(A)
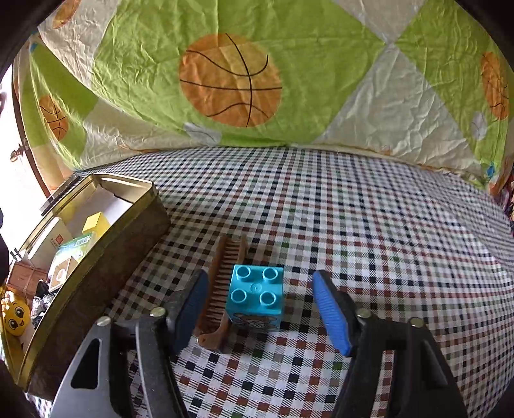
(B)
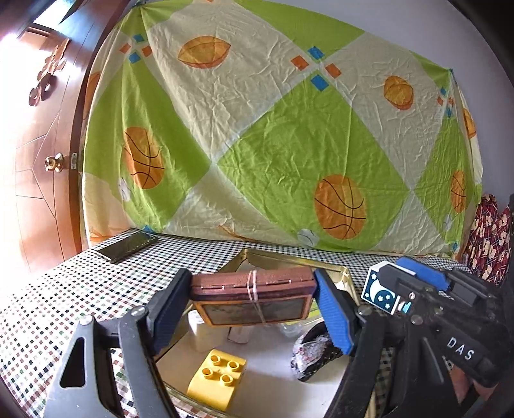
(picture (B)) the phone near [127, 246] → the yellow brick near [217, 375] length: 0.380 m
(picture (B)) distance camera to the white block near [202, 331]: 0.163 m
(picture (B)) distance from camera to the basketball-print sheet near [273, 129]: 0.408 m
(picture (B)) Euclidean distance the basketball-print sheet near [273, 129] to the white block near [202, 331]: 0.408 m
